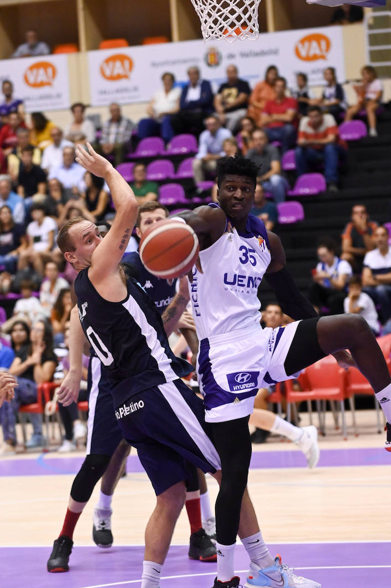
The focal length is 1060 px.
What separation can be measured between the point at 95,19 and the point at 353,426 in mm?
12922

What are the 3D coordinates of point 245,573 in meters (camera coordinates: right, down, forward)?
(0.27, 1.53, 5.79)

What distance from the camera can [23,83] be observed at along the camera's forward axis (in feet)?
66.5

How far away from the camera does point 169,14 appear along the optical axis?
75.2 ft

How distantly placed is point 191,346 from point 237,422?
1.94 meters

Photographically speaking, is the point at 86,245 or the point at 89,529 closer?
the point at 86,245

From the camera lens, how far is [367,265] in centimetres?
1384

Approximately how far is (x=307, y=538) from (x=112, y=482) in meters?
1.30

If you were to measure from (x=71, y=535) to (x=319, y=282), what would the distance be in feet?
26.0

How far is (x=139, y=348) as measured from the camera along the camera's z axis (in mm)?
5108

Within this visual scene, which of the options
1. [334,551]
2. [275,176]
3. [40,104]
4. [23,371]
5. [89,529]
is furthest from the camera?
[40,104]

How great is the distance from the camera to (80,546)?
23.2 ft

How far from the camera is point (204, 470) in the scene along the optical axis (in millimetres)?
5111

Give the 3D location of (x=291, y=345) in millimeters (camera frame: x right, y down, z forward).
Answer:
(444, 240, 4907)

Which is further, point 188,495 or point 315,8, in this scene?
point 315,8

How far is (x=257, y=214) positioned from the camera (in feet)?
49.1

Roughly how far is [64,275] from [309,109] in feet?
14.8

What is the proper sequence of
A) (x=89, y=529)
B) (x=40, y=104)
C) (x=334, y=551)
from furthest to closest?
1. (x=40, y=104)
2. (x=89, y=529)
3. (x=334, y=551)

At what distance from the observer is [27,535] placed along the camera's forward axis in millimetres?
7474

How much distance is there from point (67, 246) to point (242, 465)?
1.45 meters

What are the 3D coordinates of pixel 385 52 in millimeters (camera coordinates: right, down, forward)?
(3080, -3913, 17264)

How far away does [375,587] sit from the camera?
17.5 ft

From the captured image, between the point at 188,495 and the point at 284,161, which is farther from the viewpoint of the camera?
the point at 284,161
